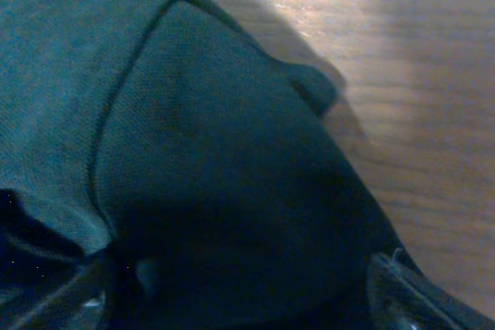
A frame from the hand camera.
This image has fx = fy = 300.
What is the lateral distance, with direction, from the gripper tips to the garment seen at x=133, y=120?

left: 29 millimeters

